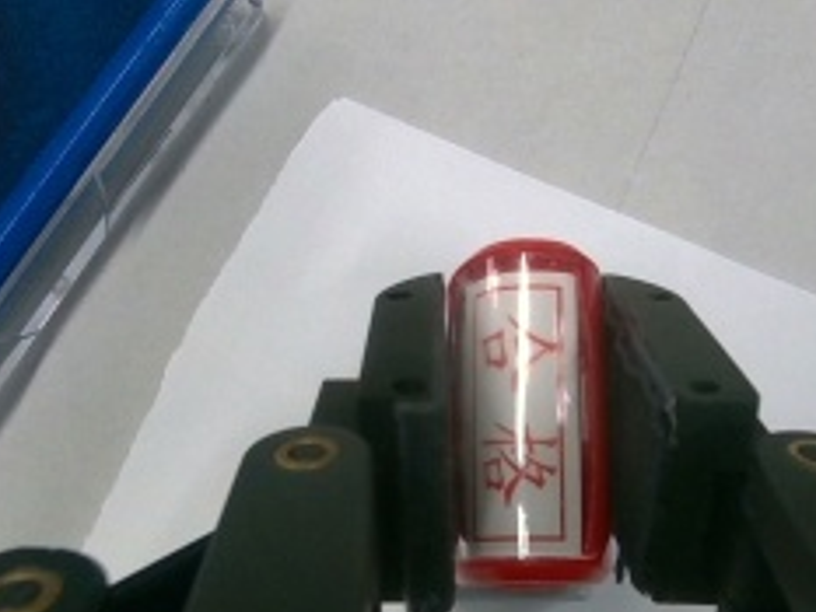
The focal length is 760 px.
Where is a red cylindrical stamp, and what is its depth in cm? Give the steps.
Pixel: (523, 288)
Opposite edges: (522, 243), (536, 585)
Size in pixels = sqrt((536 - 522)**2 + (585 - 243)**2) = 342 px
Physical size ~ 4.8 cm
Distance = focal length * physical size / size in pixels = 760 * 4.8 / 342 = 10.7 cm
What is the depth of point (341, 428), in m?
0.08
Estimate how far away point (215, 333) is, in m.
0.14
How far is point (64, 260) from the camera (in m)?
0.14
